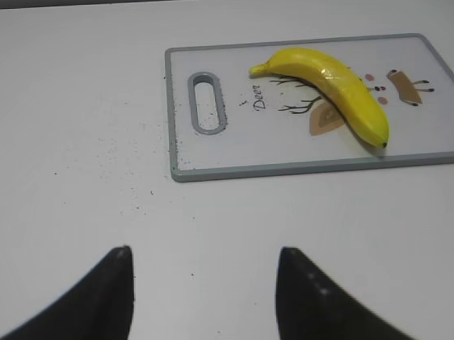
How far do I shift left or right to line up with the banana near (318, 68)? 5.4 inches right.
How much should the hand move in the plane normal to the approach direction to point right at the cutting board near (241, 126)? 1.8 inches right, 1.5 inches down.
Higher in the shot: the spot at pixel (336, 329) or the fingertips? The fingertips.
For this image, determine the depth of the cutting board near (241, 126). 17.9 inches.
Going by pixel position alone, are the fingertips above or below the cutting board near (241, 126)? Below.
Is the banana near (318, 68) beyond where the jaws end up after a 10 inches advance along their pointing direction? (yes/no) Yes.
